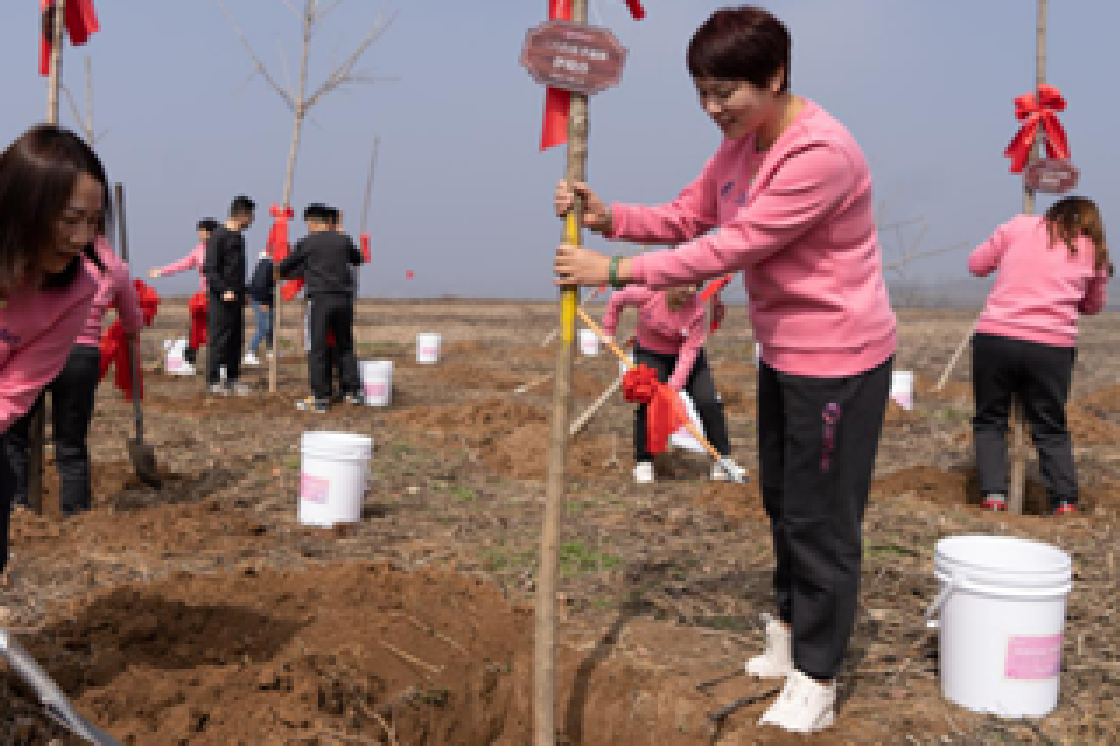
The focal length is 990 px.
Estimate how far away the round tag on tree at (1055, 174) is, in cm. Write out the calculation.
Edge pixels: (1023, 173), (1080, 178)
Real size ≈ 31.5 cm
Apparent size = √((1080 - 1023)² + (178 - 173)²) = 57 px
Distance = focal length × real size / apparent size = 990 × 31.5 / 57 = 547.1 cm
